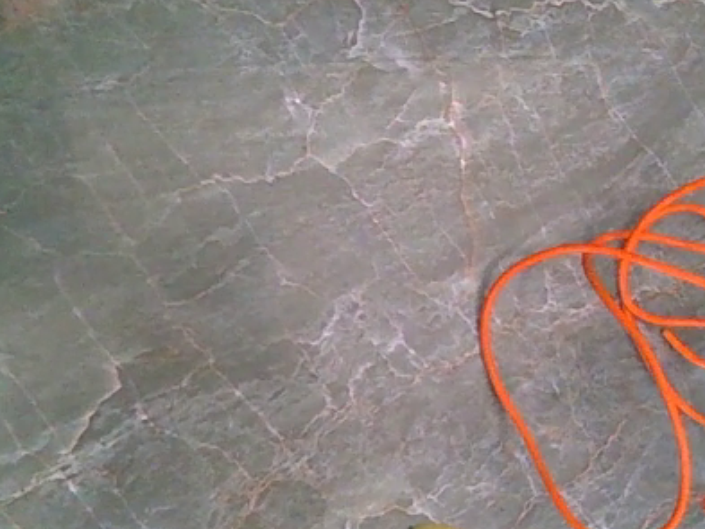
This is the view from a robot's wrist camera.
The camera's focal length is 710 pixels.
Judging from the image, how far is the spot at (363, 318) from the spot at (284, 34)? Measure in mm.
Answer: 60mm
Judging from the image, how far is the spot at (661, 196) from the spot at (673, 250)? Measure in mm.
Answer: 14mm
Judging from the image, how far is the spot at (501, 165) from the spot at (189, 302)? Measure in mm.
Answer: 73mm
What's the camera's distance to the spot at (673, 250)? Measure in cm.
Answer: 16.7cm
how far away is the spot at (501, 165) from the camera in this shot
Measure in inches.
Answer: 6.2in
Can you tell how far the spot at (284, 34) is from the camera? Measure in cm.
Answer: 14.7cm
